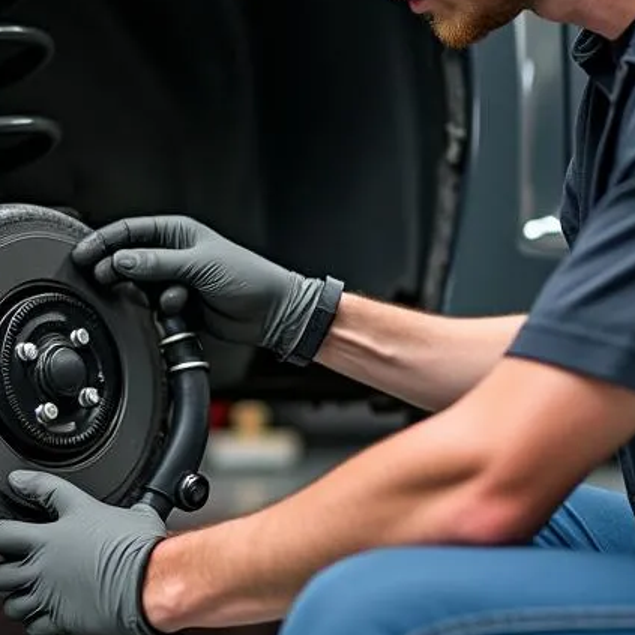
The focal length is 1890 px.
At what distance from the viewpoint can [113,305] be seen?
1.63 metres

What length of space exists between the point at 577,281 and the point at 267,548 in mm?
278

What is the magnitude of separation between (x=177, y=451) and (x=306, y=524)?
1.39ft

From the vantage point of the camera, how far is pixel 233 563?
1260 millimetres

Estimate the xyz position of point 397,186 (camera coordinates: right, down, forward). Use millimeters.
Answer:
(86, -142, 2065)

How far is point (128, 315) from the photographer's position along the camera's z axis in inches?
64.5

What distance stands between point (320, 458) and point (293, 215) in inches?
197

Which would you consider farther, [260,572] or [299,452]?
[299,452]

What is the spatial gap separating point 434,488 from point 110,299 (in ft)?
1.78

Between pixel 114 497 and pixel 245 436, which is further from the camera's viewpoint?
pixel 245 436

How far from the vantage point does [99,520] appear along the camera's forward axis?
1423 mm

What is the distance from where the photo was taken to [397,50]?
204cm

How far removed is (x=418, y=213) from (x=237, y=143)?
295 mm

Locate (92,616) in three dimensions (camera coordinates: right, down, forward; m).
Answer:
(-0.17, 0.22, 1.38)

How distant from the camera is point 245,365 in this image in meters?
2.42

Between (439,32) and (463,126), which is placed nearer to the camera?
(439,32)

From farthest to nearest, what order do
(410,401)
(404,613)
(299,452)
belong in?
1. (299,452)
2. (410,401)
3. (404,613)

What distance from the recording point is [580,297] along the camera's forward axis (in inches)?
43.5

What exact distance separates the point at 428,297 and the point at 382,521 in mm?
835

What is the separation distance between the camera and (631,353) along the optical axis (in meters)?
1.09

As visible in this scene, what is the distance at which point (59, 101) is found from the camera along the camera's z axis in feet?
7.27

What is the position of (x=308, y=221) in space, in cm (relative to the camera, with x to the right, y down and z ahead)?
(-1, -11, 219)

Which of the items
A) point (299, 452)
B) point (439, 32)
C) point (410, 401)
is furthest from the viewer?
point (299, 452)
